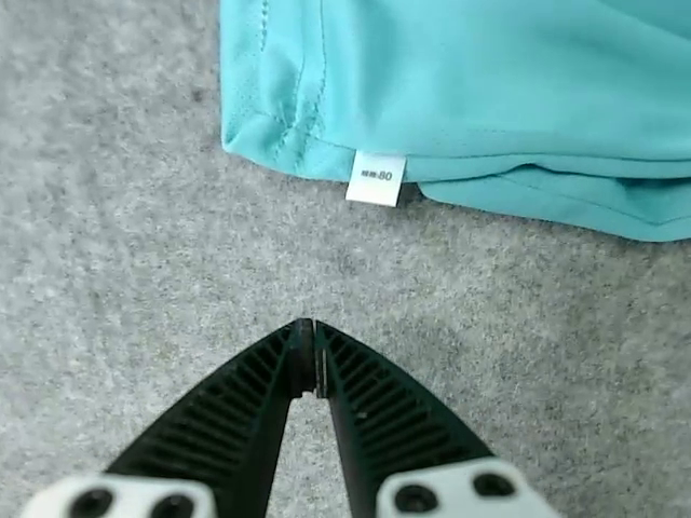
Q: Between the small white tag near (377, 179) and point (218, 308), which is at greater depth?
A: Point (218, 308)
Q: Between point (492, 285) and point (293, 379), which is at greater depth?
A: Point (492, 285)
Q: Between point (305, 19) and point (478, 223), which is at greater depth?
A: Point (478, 223)
Q: Quick one: depth of point (633, 151) (centimetres)?
A: 14.2 centimetres
Q: Not the pixel distance, the real one: how far is point (456, 116) from point (218, 308) (centimetres)?
A: 10.3 centimetres
Q: Along the viewing direction, how far away is point (456, 116) (centimetres)?
A: 13.7 centimetres
Q: how far away is the small white tag near (377, 179) from point (478, 223)
Measure in centimetres.
A: 4.7 centimetres
